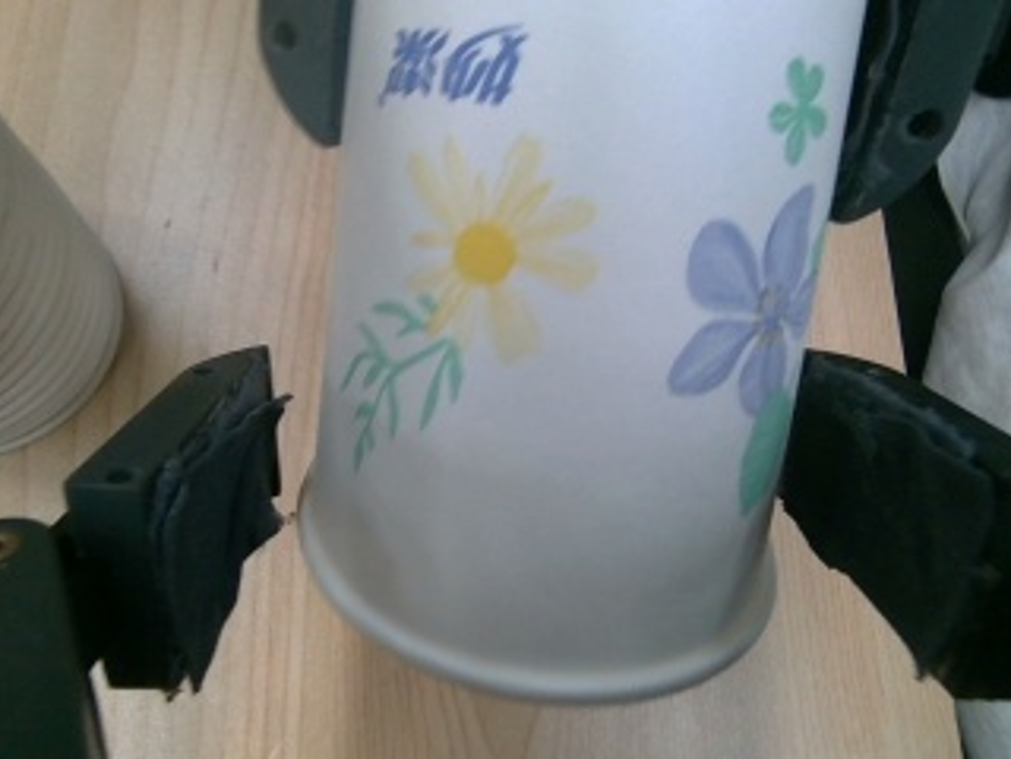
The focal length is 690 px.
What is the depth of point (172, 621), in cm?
6.3
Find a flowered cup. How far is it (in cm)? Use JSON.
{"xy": [592, 140], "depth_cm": 5.6}
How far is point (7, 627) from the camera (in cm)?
5.1
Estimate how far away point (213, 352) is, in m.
0.181
